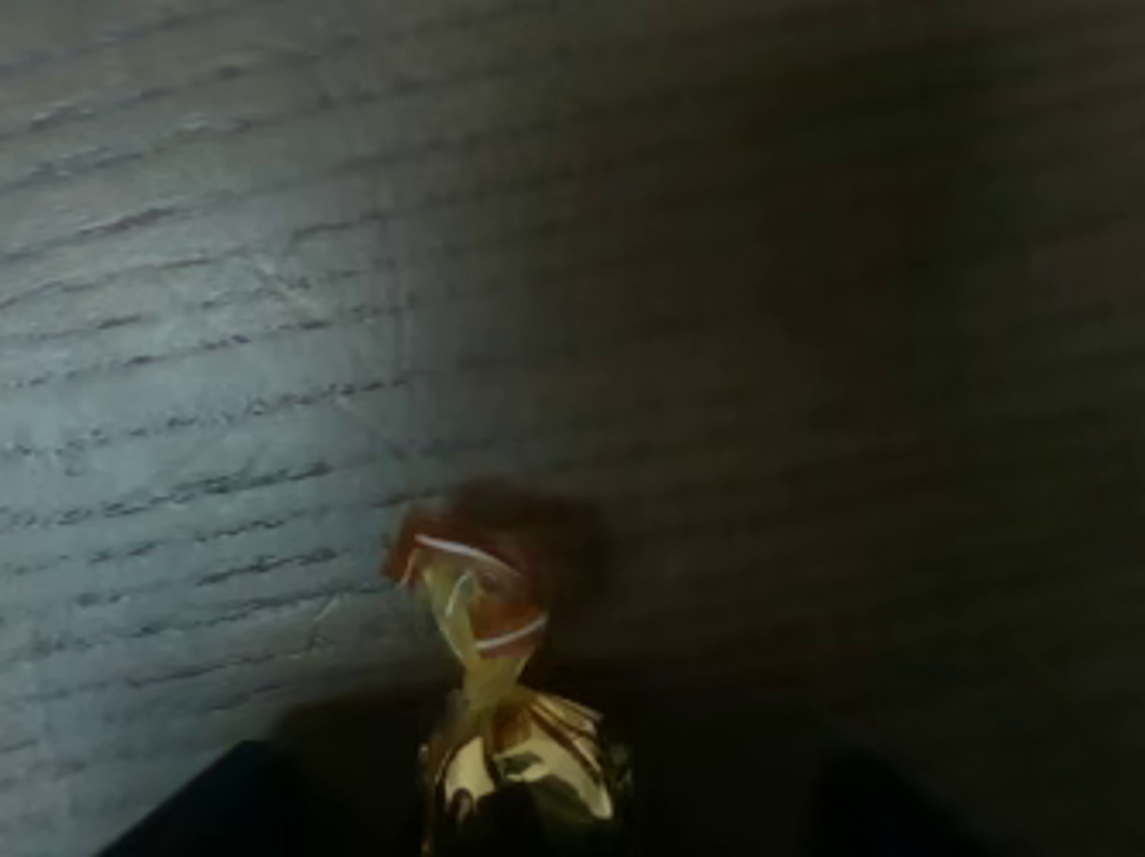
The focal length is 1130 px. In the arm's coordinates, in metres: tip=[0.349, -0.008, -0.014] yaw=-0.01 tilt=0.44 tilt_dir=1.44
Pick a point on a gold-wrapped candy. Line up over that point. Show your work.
Gold-wrapped candy: at (529, 855)
Spot straight below the gripper: (576, 753)
Gap right in the image ≈ -0.004 m
Gap up in the image ≈ -0.004 m
Image right, in the arm's axes = (cos(yaw), sin(yaw)) = (cos(-0.01), sin(-0.01)) = (1.000, -0.010)
Image up, in the arm's axes = (-sin(yaw), cos(yaw)) = (0.010, 1.000)
Move = gap right × image right + gap up × image up = -0.004 × (1.000, -0.010) + (-0.004) × (0.010, 1.000) = (-0.004, -0.004) m
New position = tip + move = (0.349, -0.008) + (-0.004, -0.004) = (0.345, -0.012) m
Length of the move = √((-0.004)² + (-0.004)²) = 0.006 m
Lined up already (within 0.02 m)? 0.006 < 0.02, so yes
